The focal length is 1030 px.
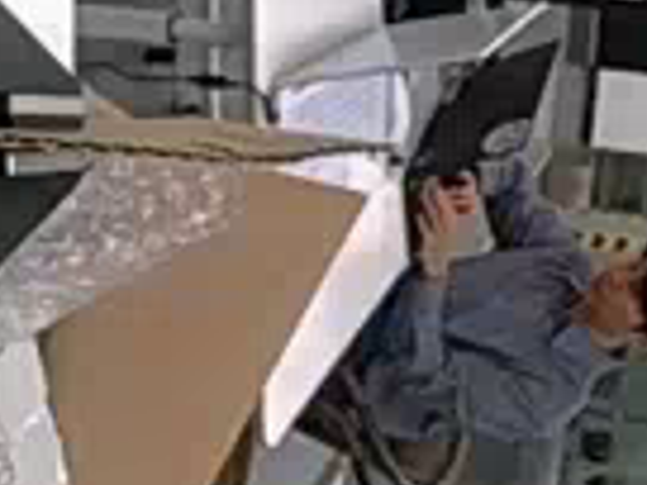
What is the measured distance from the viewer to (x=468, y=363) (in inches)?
75.18

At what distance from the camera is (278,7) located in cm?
111.4

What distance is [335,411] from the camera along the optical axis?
1.96 meters

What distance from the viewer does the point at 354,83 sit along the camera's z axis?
131.8 cm

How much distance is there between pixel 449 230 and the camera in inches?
68.82

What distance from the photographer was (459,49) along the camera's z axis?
106.5 centimetres

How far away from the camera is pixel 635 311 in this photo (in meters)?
1.84

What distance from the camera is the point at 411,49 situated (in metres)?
1.14

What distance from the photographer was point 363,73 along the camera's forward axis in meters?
1.09
